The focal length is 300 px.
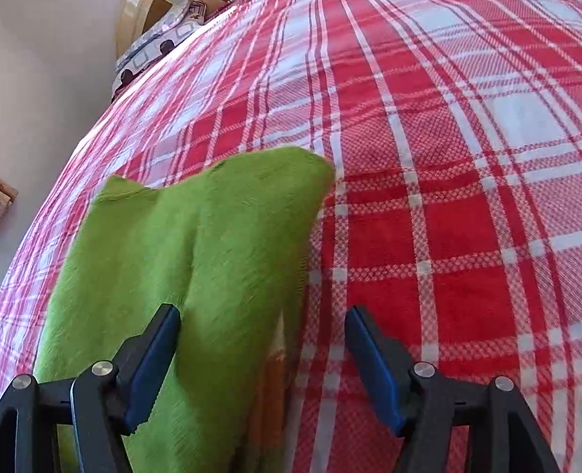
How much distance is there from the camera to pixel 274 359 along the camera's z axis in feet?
0.37

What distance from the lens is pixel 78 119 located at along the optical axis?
1.63 m

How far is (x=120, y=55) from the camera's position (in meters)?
1.34

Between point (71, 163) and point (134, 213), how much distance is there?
0.95 metres

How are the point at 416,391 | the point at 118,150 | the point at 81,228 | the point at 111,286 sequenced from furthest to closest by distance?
the point at 118,150, the point at 81,228, the point at 111,286, the point at 416,391

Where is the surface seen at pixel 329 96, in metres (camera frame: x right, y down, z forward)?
(0.033, -0.110, 0.217)

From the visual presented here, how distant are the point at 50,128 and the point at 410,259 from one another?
2.23 metres

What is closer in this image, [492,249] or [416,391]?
[416,391]

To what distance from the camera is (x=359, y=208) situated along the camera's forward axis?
0.493 feet

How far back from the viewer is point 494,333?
89mm

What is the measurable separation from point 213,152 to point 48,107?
2114 mm

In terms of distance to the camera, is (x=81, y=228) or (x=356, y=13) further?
(x=356, y=13)

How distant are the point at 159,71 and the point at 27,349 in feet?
2.87

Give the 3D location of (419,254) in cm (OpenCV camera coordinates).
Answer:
(5.6, 0.8, 12.2)

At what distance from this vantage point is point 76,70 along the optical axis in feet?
4.66

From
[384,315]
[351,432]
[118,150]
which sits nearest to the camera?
[351,432]

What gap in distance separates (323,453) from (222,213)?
0.11 m

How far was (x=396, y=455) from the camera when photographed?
0.08 meters

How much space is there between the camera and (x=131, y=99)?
76.4cm

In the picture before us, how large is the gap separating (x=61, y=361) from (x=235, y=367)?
0.14 m

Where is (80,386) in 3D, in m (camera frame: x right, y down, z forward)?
(-0.055, 0.041, 0.058)

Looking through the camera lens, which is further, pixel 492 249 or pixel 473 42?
pixel 473 42

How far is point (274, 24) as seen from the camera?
43.4 centimetres
